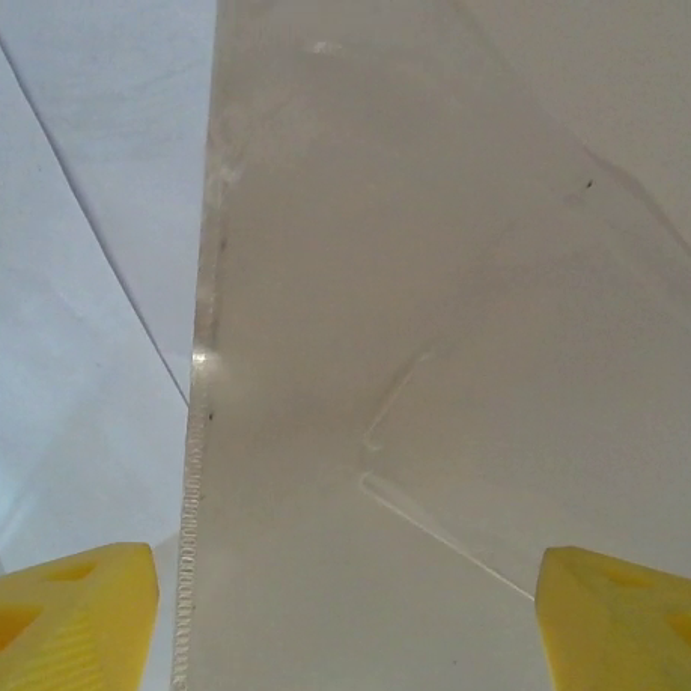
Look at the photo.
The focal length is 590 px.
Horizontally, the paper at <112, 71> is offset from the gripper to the left.
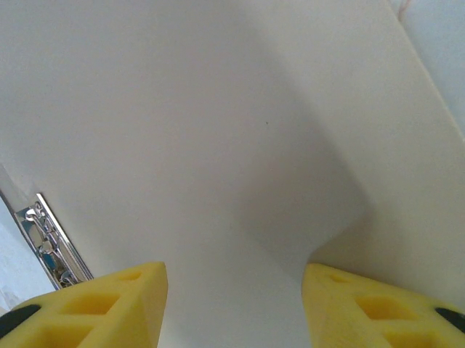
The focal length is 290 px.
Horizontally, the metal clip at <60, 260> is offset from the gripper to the left.
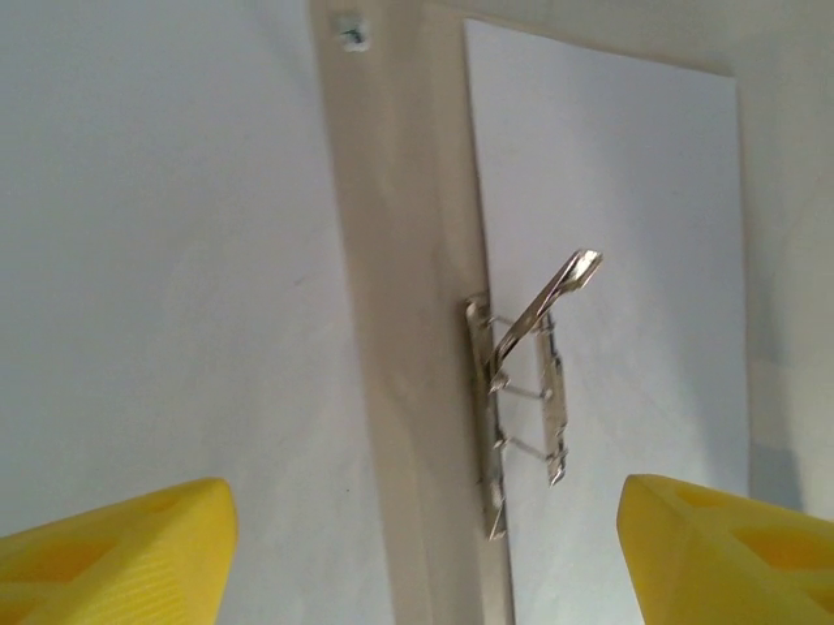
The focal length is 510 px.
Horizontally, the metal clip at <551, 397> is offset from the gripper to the right.
